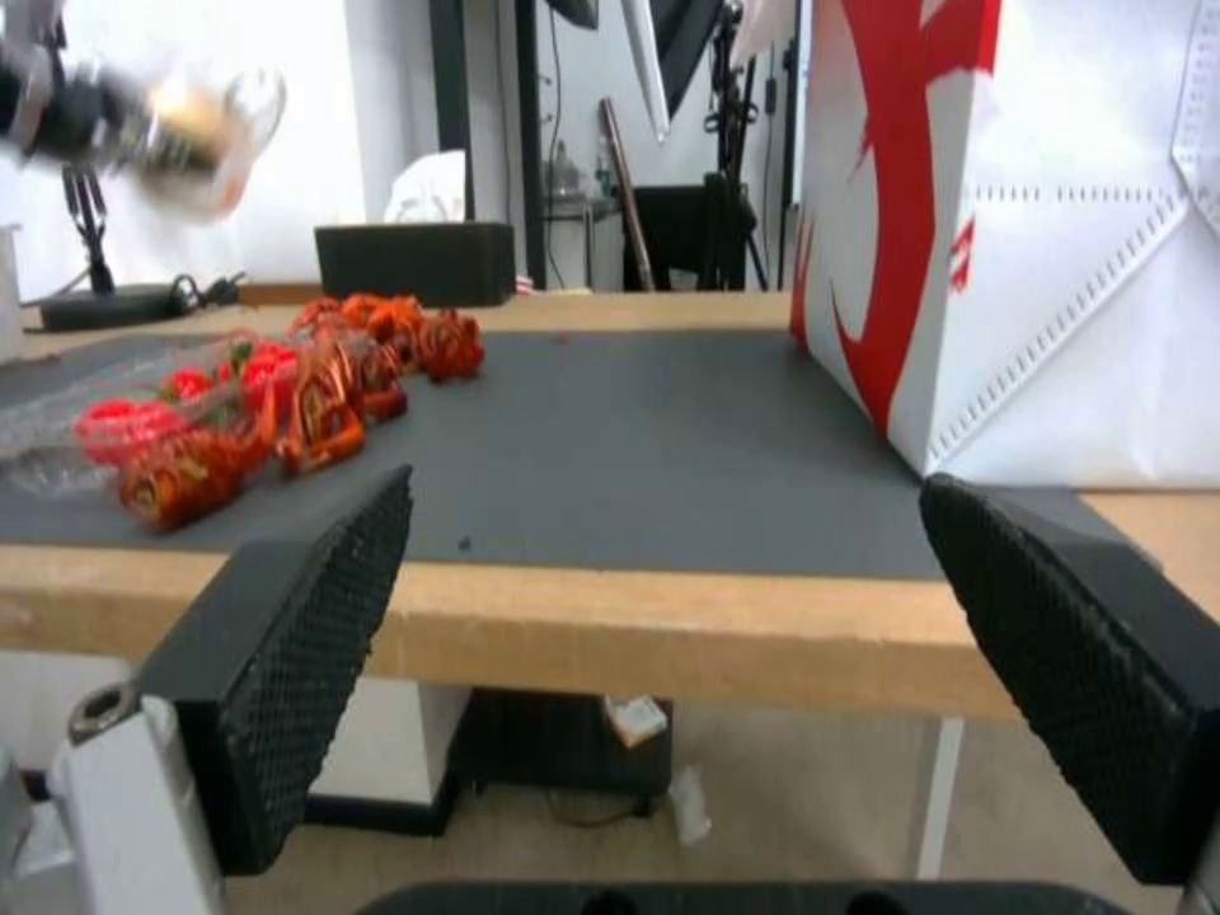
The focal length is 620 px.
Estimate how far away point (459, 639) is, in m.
0.216
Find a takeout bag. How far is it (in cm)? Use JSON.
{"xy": [1005, 287], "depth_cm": 25.6}
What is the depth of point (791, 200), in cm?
243.9
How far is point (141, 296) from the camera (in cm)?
74.5
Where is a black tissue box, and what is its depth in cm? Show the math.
Position in the image: (455, 264)
Opposite edges: (319, 264), (514, 264)
Apparent size = 514 - 319 = 195 px
Actual size ≈ 23.9 cm
Depth = focal length × actual size / apparent size = 620 × 23.9 / 195 = 76.0 cm
